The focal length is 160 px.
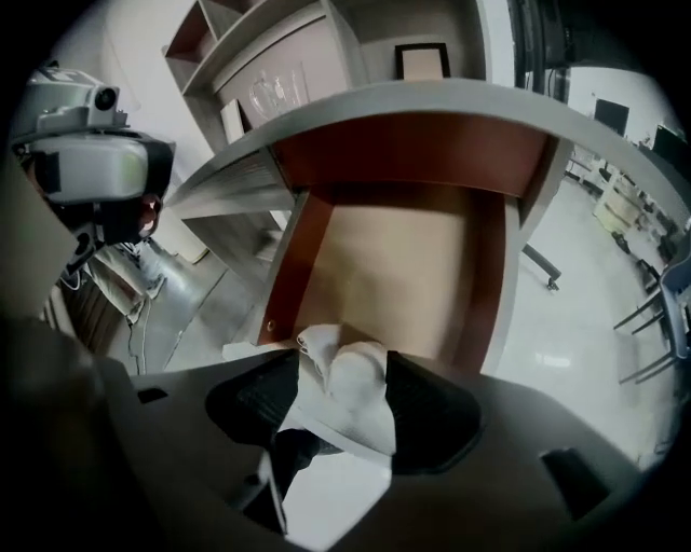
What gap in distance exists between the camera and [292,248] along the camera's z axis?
0.655 ft

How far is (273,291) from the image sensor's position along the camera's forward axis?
189 millimetres

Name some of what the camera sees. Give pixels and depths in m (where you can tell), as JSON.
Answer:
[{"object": "open desk drawer", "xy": [298, 259], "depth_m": 0.214}, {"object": "white crumpled wad", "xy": [351, 389]}]

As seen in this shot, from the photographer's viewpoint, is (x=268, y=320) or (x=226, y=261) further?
(x=226, y=261)

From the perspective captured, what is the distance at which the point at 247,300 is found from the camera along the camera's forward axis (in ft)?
3.291

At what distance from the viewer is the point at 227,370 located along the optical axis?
46mm

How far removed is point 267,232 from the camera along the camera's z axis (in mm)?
820

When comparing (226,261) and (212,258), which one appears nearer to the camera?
(226,261)

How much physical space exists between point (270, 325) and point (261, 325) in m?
0.013

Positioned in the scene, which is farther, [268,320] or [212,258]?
[212,258]

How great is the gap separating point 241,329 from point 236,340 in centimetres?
8.5

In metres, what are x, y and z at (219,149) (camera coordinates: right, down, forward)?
(-0.567, -0.552, 0.496)

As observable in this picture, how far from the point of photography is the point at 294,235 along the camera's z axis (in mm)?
197

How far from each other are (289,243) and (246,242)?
71.9 cm

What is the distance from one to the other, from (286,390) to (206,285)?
1.155 metres

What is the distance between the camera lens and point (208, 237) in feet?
1.872

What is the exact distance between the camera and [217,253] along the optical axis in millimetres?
626

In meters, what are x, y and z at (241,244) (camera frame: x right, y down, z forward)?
(-0.537, -0.150, 0.723)
